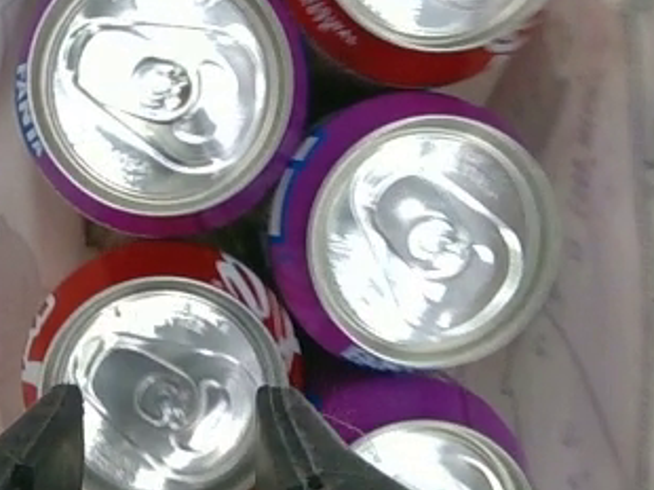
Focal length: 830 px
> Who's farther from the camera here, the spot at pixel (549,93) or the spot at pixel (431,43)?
The spot at pixel (549,93) sits farther back.
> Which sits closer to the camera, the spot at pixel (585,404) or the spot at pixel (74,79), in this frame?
the spot at pixel (74,79)
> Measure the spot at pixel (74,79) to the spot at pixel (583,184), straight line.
roughly 116 millimetres
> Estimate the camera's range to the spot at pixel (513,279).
It's about 190 millimetres away.
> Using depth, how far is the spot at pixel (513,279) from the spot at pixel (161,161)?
I'd say 81 millimetres.
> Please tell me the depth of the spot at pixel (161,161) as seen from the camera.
172 millimetres, roughly.
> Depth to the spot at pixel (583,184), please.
I'd say 199 millimetres.
